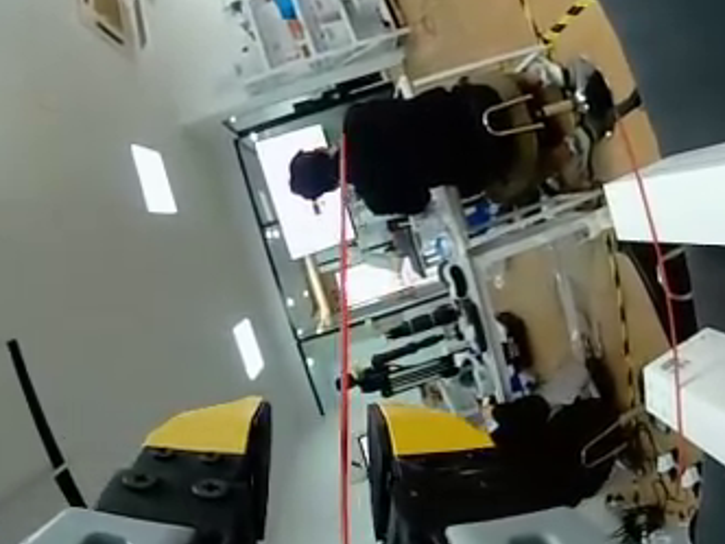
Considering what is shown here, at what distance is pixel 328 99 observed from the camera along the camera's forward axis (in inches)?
216.89

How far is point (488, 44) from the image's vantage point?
8.110ft

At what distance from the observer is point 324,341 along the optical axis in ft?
20.718

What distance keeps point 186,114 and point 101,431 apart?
3630 mm

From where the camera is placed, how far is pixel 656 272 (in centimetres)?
76.4

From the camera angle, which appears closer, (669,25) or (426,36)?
(669,25)

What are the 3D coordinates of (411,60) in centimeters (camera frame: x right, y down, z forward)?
(53.0, -211.4, 428.3)

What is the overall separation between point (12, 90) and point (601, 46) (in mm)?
2818

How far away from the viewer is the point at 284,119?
5625 millimetres

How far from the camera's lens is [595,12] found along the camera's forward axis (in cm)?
139.5

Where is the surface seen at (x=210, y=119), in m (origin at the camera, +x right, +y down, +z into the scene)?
(-1.644, -1.640, 4.605)

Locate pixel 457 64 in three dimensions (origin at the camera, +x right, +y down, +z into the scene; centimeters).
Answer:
(74.2, -152.7, 315.3)

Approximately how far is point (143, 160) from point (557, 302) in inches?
131.14

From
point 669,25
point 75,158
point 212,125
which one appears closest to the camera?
point 669,25

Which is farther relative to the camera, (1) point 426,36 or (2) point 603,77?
(1) point 426,36

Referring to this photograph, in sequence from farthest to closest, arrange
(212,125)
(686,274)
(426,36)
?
(212,125), (426,36), (686,274)

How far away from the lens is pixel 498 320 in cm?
423.0

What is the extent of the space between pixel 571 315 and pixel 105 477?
2510 millimetres

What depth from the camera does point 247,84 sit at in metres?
4.222

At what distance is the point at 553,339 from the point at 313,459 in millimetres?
3129

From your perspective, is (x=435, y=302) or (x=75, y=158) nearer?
(x=75, y=158)

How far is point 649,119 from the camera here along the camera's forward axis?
44.7 centimetres

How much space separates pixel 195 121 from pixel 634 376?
4619 millimetres
